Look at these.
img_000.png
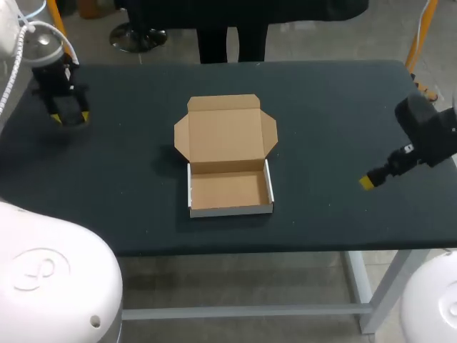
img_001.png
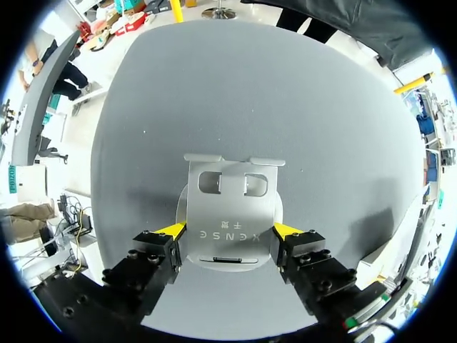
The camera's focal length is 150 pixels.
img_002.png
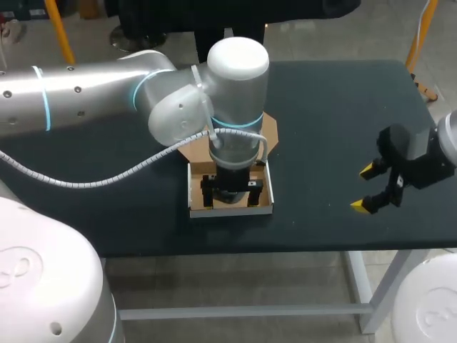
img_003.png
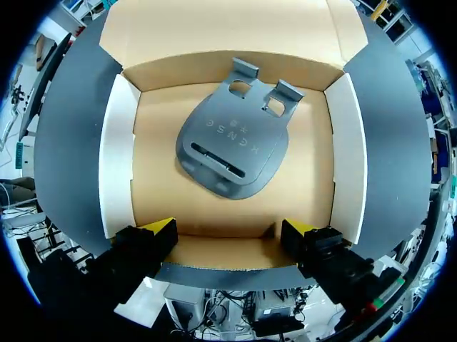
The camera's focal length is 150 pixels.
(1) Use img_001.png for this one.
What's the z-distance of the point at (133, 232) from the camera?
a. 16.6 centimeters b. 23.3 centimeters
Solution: a
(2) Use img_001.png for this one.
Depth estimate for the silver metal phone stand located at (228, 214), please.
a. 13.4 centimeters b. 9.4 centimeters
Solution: b
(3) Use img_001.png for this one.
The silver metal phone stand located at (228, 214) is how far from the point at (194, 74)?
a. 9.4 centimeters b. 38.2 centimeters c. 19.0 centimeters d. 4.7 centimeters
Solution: c
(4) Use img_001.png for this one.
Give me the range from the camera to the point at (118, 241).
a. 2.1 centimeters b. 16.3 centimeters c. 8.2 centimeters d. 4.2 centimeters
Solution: b
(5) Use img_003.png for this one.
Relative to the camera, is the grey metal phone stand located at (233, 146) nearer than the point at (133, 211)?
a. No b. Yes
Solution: b
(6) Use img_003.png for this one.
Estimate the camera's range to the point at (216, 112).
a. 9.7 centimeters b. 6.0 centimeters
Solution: a
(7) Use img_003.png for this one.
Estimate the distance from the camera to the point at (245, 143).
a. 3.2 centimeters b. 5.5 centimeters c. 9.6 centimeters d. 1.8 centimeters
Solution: c
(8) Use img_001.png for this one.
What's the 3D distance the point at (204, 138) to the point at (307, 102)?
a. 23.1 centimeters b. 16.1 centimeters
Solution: b
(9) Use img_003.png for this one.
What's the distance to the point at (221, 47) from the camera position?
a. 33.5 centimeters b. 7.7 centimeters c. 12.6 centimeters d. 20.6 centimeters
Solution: b
